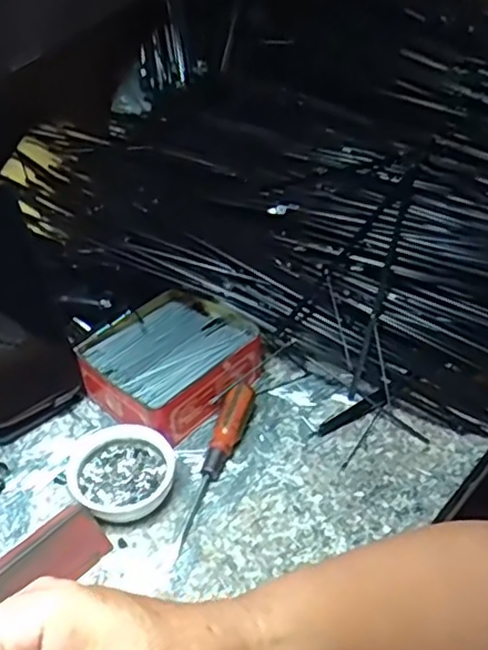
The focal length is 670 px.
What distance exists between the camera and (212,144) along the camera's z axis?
2.166 ft

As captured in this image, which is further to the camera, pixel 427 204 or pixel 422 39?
pixel 422 39

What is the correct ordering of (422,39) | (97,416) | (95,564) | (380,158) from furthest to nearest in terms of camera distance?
1. (422,39)
2. (380,158)
3. (97,416)
4. (95,564)

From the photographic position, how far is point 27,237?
626mm

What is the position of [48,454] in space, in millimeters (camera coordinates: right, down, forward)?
(-149, 99, 511)

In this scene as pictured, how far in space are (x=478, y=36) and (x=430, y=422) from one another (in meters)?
0.401

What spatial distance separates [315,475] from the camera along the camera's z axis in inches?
19.39

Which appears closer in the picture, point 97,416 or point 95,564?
point 95,564

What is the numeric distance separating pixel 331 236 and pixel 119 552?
0.314 metres

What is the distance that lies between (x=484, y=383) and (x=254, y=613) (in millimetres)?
354

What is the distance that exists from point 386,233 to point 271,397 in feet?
0.556

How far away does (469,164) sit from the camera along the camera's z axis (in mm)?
613

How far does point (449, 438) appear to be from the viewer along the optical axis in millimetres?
516

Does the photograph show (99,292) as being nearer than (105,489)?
No

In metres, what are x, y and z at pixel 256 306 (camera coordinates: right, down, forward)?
(0.011, -0.015, 0.562)

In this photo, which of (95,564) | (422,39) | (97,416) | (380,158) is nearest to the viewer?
(95,564)

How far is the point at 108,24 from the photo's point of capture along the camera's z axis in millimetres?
738

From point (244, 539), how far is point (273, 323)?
0.586 feet

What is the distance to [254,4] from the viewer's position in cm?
84.1

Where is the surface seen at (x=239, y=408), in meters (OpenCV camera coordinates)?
(-0.004, 0.065, 0.517)

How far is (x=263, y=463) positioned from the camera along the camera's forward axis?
501 millimetres

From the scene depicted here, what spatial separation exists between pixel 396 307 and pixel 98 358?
0.809 feet

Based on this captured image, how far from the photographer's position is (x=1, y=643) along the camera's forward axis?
212 mm
